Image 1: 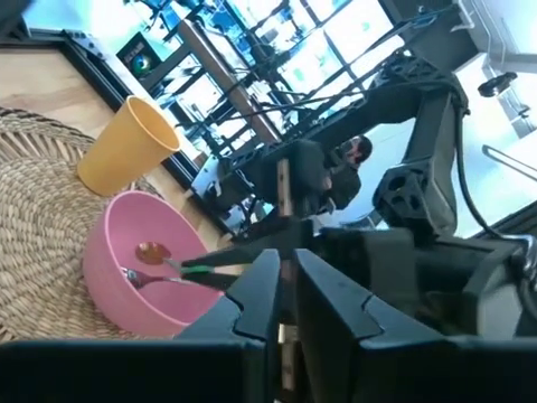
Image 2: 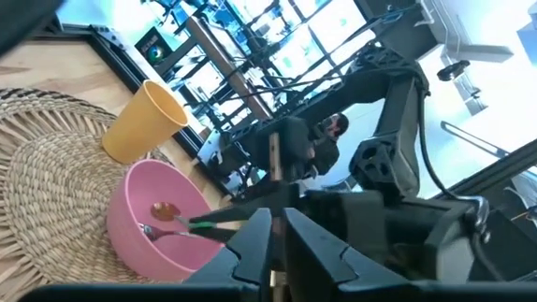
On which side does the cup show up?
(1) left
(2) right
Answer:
1
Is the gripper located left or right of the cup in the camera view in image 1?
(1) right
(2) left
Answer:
1
